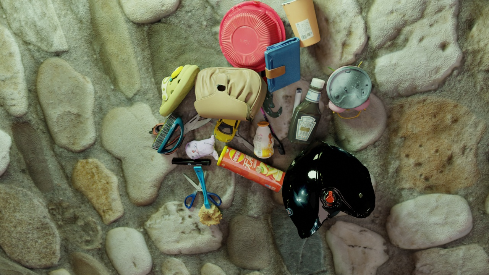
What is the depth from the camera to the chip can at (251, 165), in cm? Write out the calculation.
Edges: (220, 154), (282, 183)
Real span across the line of sight ≈ 21.6 cm
Span in pixels = √((282 − 220)² + (183 − 154)²) = 68 px
Focal length ≈ 350 px
Depth = focal length × real span / span in pixels = 350 × 21.6 / 68 = 111.2 cm
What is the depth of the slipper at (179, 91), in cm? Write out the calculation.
Edges: (196, 65), (160, 114)
Real span across the line of sight ≈ 17.9 cm
Span in pixels = √((196 − 160)² + (114 − 65)²) = 61 px
Depth = focal length × real span / span in pixels = 350 × 17.9 / 61 = 102.7 cm
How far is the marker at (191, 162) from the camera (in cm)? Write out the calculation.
Edges: (171, 160), (211, 162)
Real span across the line of sight ≈ 13.1 cm
Span in pixels = √((211 − 171)² + (162 − 160)²) = 40 px
Depth = focal length × real span / span in pixels = 350 × 13.1 / 40 = 114.6 cm
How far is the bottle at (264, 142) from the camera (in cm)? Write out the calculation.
Edges: (264, 121), (264, 158)
Real span across the line of sight ≈ 11.4 cm
Span in pixels = 158 − 121 = 37 px
Depth = focal length × real span / span in pixels = 350 × 11.4 / 37 = 107.8 cm
